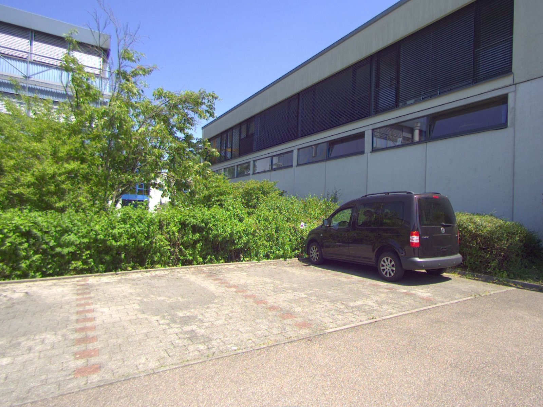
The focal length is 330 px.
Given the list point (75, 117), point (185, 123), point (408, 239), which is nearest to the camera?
point (408, 239)

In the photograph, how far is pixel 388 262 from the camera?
694 centimetres

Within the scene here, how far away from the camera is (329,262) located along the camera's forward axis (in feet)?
30.1

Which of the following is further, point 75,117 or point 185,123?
point 185,123

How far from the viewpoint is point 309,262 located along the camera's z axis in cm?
910

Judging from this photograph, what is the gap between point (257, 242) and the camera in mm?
9608

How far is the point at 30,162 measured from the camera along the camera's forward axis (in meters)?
7.73

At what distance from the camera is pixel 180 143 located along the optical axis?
36.9 feet

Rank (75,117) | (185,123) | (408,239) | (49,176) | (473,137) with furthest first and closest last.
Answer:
(185,123) > (473,137) > (75,117) > (49,176) > (408,239)

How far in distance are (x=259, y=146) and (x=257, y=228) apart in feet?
47.6

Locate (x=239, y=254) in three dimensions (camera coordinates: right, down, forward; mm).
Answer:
(-888, 1359, 9372)

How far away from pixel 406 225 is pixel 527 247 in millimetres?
3773

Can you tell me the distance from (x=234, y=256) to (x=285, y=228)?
196 centimetres

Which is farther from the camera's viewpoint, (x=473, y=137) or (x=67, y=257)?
(x=473, y=137)

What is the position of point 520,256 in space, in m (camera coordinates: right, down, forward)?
(5.64, 1.17, 7.21)

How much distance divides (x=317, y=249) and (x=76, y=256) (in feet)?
18.7

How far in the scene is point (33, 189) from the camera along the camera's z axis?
7.52 meters

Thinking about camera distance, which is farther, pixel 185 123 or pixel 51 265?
pixel 185 123

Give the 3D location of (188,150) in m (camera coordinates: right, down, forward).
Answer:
(-2.87, -1.79, 11.83)

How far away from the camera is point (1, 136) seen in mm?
7851

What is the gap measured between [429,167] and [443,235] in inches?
210

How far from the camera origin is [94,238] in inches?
298

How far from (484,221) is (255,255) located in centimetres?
588
